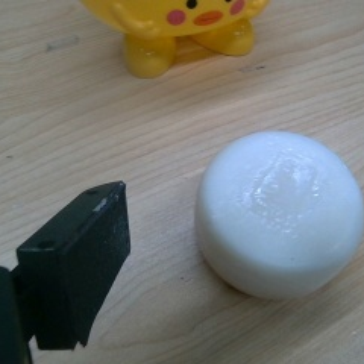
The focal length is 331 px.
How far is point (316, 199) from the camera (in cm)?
11.9
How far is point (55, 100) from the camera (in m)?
0.187
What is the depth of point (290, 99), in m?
0.202
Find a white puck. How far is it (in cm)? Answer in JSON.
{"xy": [281, 212], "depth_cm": 11.6}
